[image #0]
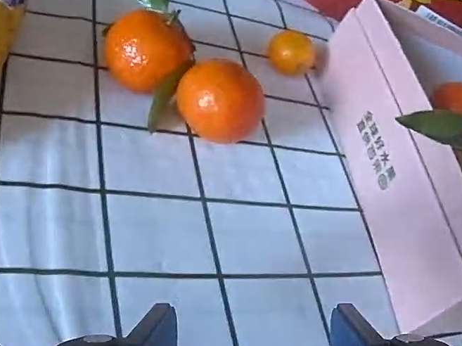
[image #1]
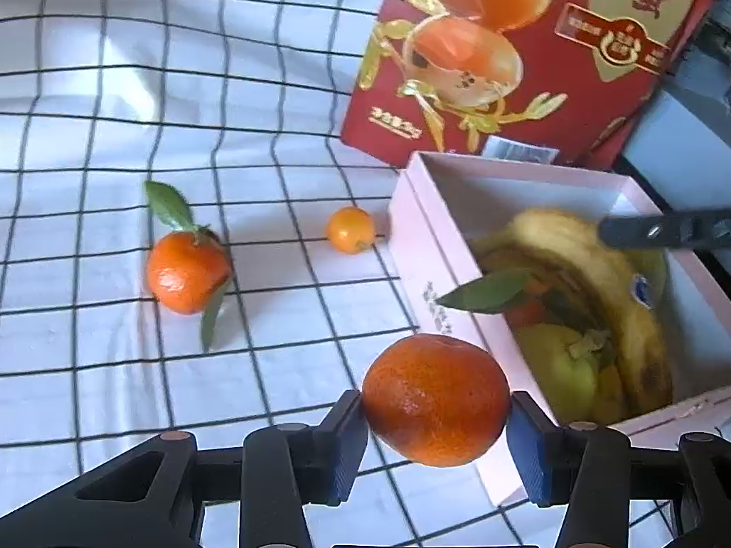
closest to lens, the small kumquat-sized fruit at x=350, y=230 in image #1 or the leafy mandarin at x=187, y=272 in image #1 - The leafy mandarin.
